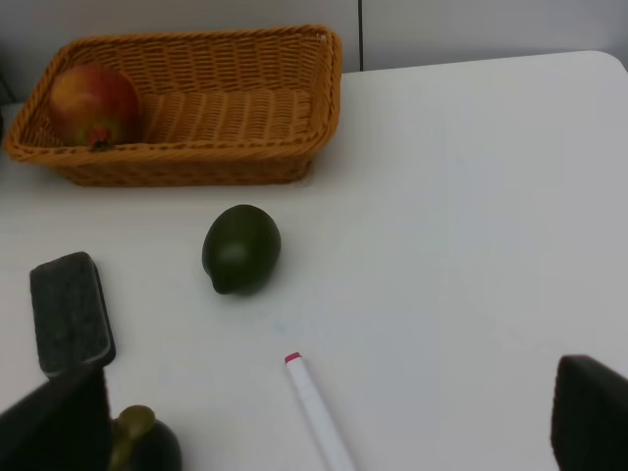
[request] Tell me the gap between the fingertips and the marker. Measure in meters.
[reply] Close to 0.269 metres.
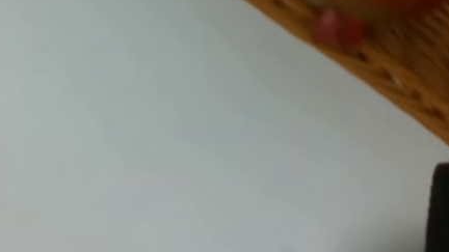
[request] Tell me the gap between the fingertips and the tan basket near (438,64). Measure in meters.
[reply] Close to 0.256 metres.
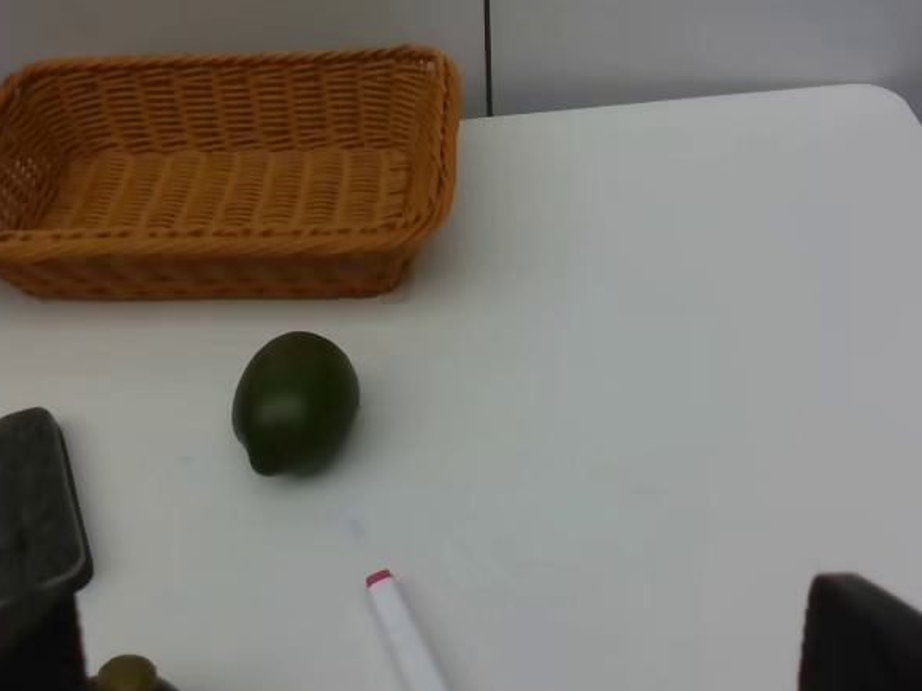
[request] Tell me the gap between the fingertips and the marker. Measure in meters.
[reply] Close to 0.275 metres.
